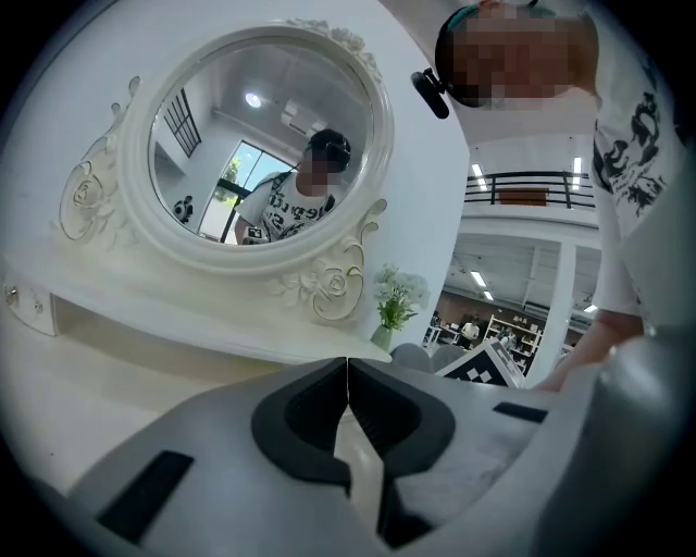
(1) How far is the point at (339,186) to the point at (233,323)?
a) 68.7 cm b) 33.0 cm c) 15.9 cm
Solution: b
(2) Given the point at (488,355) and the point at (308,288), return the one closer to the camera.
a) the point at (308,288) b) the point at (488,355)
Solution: b
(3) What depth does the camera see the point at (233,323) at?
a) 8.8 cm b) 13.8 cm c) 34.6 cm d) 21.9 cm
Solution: d
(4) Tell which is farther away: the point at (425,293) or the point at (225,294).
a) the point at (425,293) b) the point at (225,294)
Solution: a
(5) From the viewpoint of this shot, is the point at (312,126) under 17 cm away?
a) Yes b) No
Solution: b
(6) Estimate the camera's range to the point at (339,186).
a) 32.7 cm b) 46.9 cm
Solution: a
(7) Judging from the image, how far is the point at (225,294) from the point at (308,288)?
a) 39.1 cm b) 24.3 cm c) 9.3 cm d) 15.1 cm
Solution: d
